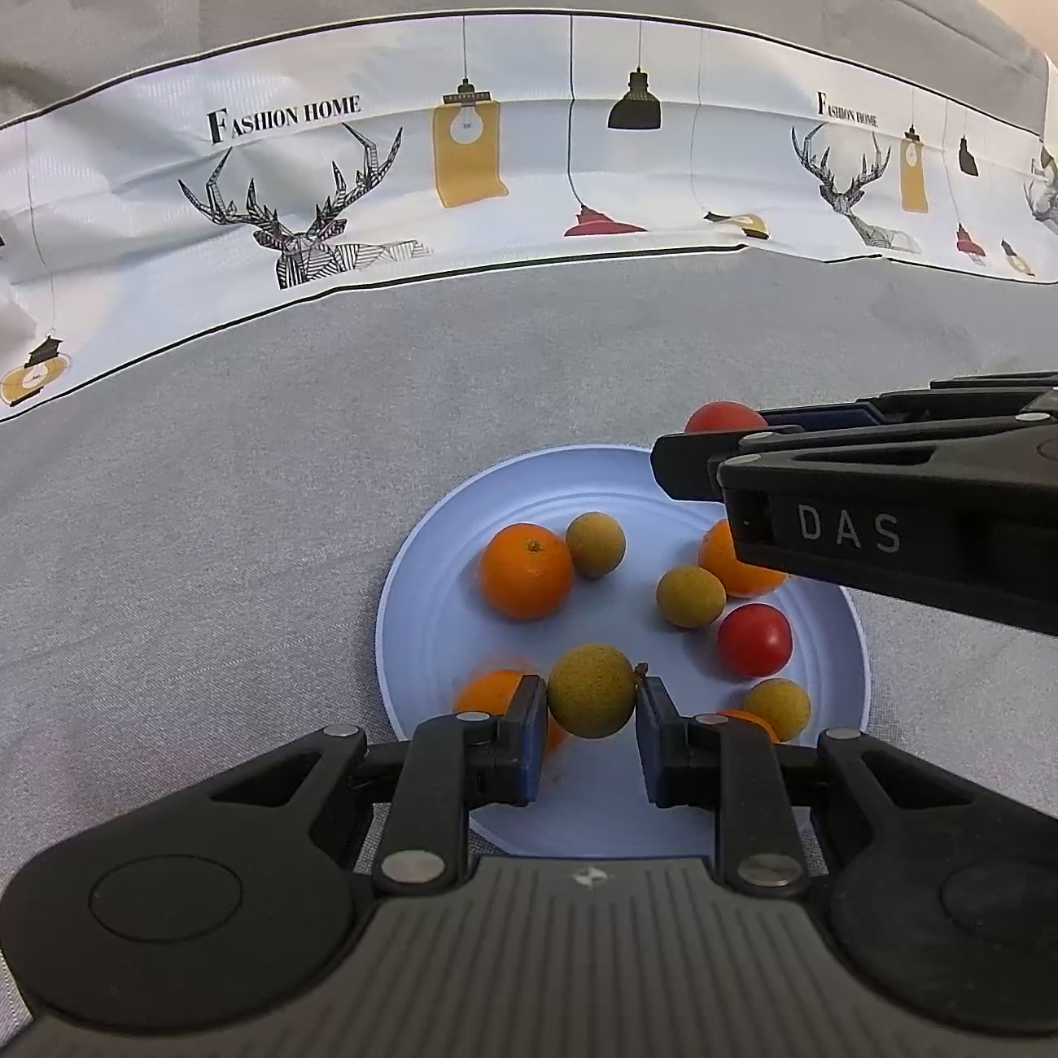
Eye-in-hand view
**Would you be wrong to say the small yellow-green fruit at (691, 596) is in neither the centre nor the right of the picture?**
Yes

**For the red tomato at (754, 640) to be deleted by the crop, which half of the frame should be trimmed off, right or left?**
Right

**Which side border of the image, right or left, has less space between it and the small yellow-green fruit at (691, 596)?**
Right

